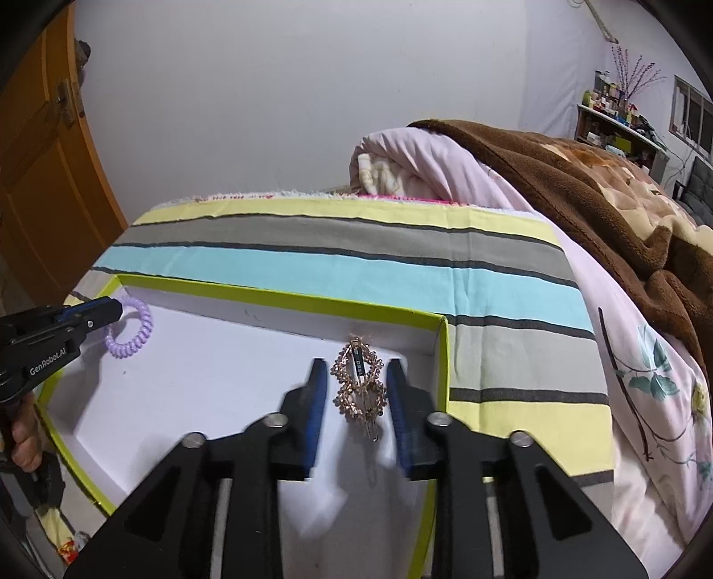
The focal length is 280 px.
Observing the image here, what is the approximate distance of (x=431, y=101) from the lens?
1007mm

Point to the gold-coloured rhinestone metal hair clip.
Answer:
[359,385]

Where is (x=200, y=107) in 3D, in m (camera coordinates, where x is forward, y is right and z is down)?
(0.775, -0.623, -0.778)

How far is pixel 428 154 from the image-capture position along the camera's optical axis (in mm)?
404

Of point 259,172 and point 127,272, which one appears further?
point 259,172

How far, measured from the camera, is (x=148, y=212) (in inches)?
13.71

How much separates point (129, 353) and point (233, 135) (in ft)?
3.609

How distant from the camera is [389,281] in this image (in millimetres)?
193

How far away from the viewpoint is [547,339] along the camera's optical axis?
14.5cm

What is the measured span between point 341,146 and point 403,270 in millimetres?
1115

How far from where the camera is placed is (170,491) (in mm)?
46

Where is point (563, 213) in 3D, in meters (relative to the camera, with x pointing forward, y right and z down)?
(0.323, 0.329, -0.135)

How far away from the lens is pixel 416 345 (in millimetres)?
144

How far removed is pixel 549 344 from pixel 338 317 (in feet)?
0.443

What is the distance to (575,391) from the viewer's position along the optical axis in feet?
0.387

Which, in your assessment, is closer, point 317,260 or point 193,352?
point 193,352

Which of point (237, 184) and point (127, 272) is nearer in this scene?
point (127, 272)

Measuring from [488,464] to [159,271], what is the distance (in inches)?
11.89
